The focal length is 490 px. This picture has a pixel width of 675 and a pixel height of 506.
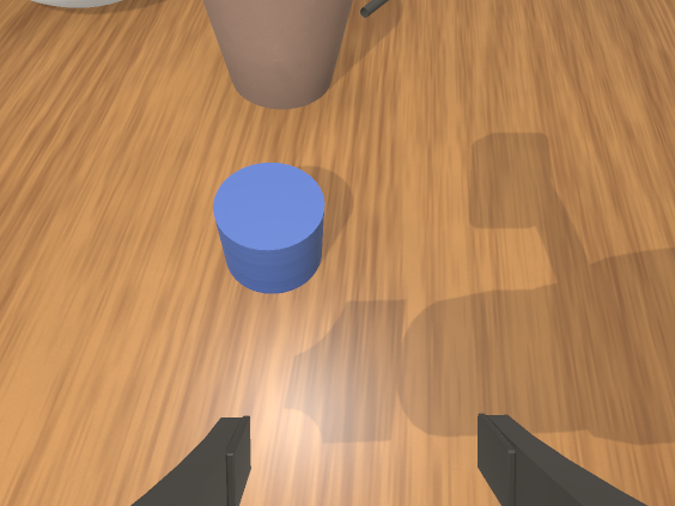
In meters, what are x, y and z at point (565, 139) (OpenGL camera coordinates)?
(0.134, 0.067, -0.289)

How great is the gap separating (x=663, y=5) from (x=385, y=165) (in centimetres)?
27.8

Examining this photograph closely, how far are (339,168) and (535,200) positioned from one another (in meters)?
0.107

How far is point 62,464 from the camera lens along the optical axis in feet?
0.589

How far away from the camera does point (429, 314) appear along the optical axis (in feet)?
0.730

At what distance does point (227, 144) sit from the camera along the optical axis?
0.893 feet

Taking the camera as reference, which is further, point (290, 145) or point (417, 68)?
point (417, 68)

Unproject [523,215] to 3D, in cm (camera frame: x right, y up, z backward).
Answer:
(9.7, 1.9, -25.7)

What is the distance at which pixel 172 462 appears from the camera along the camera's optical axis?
182mm

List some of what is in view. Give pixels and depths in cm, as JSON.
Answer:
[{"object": "cup", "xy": [279, 31], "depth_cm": 23.8}, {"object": "cylinder", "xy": [271, 226], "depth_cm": 19.8}]

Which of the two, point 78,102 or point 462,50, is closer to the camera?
point 78,102

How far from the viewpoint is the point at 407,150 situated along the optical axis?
0.277m

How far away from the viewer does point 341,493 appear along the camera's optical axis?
0.591 feet

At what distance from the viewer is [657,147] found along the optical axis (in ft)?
0.951

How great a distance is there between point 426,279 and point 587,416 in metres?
0.087

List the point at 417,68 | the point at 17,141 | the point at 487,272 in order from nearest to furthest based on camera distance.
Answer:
the point at 487,272, the point at 17,141, the point at 417,68

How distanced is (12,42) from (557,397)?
14.67 inches

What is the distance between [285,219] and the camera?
7.90 inches
